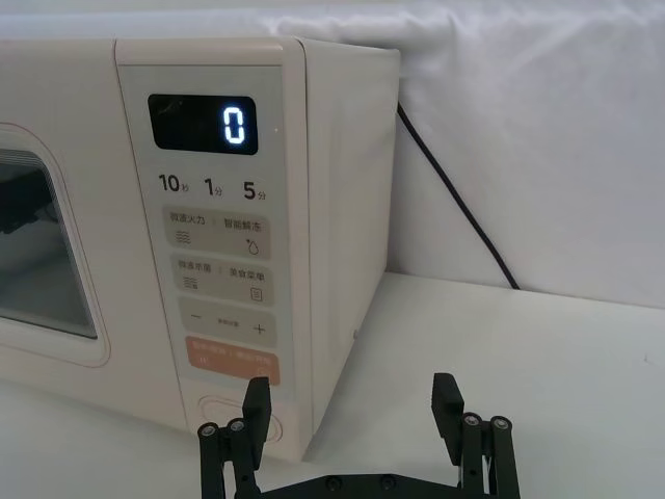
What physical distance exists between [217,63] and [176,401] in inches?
8.22

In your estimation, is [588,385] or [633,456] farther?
[588,385]

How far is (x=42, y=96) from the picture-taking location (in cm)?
19.7

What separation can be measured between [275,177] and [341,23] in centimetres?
30.9

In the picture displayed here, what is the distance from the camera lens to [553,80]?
1.250 ft

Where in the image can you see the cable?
(455, 194)

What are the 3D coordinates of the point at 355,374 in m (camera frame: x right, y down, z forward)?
(0.018, 0.103, 0.355)

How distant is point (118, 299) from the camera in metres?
0.242

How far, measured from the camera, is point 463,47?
39.1 cm

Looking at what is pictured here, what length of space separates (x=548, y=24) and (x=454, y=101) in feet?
0.329

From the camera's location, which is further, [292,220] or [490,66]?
[490,66]

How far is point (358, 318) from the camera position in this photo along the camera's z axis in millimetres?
378

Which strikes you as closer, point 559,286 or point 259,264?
point 259,264

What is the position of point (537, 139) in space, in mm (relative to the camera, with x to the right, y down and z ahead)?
(202, -116, 407)

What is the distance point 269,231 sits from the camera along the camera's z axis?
191 mm

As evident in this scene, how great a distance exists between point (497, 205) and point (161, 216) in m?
0.363

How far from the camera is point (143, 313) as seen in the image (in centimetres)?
24.0

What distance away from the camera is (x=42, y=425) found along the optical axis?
11.88 inches
